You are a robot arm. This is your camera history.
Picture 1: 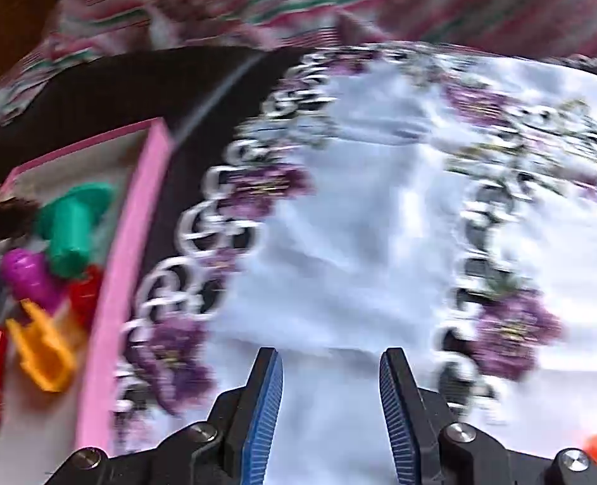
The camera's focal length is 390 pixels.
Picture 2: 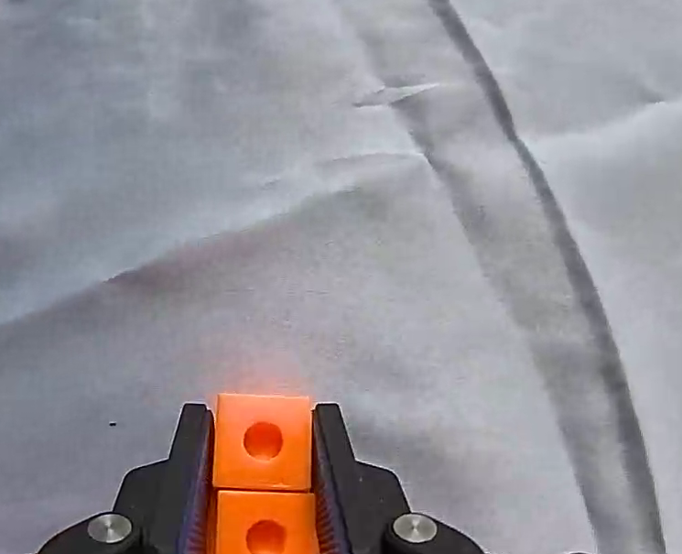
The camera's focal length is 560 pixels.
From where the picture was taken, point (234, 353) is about 14 centimetres away.
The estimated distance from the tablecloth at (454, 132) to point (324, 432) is 9 centimetres.
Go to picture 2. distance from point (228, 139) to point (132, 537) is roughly 11 centimetres
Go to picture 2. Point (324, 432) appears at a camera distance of 11 centimetres.
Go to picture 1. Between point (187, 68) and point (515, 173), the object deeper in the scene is point (187, 68).
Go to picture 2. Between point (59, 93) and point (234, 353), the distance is 10 centimetres.
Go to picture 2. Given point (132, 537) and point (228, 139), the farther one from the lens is point (228, 139).
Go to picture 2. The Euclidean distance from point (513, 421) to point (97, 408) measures 10 centimetres.
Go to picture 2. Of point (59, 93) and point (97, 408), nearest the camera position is point (97, 408).
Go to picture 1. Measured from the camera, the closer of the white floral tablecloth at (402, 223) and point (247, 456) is point (247, 456).
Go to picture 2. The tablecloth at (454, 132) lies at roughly 16 centimetres from the camera.
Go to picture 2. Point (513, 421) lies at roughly 13 centimetres from the camera.
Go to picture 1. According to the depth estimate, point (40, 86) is 54 centimetres from the camera.
